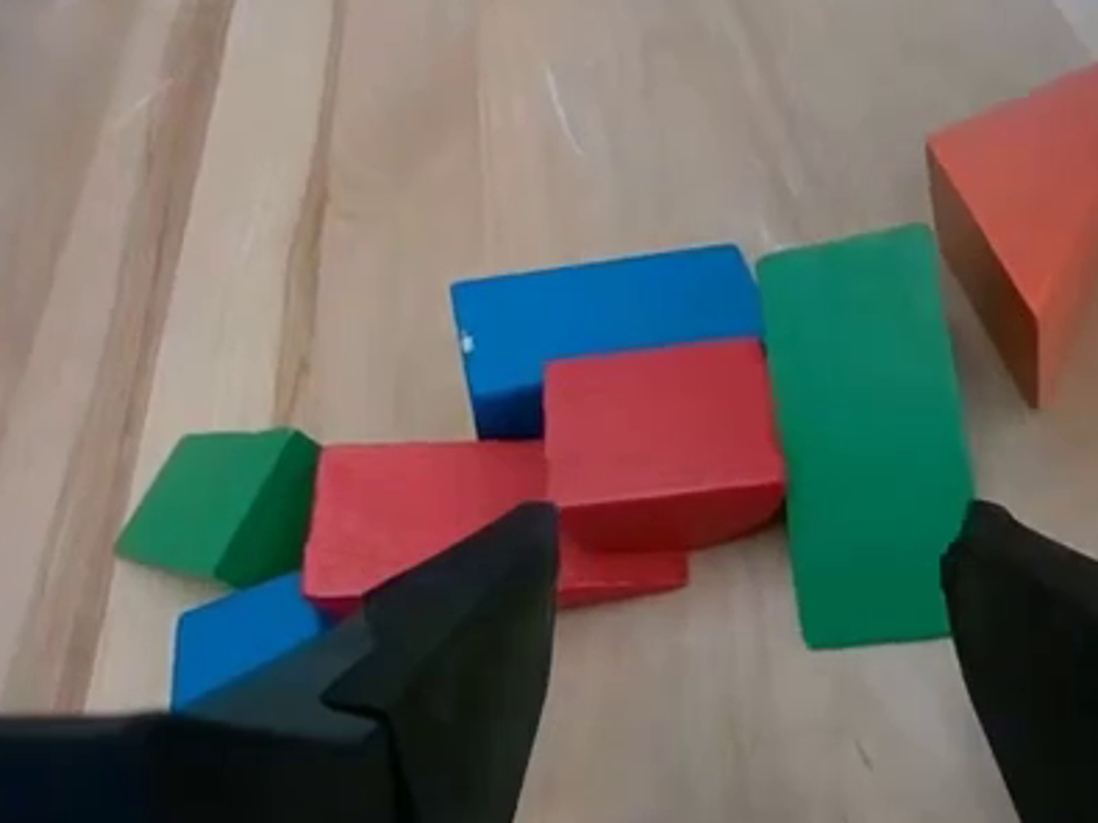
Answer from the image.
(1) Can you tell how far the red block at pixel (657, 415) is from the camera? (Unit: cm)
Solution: Depth: 15.0 centimeters.
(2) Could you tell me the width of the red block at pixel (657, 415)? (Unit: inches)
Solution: The red block at pixel (657, 415): about 1.4 inches.
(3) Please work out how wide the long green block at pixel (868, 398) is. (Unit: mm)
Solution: About 28 millimeters, judging by the image.
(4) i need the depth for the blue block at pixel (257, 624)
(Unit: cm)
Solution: The camera is 15.5 centimeters from the blue block at pixel (257, 624).
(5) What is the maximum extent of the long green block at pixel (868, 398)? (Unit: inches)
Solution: Maybe 2.6 inches.
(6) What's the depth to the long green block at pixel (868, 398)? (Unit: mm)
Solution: I'd say 146 millimeters.
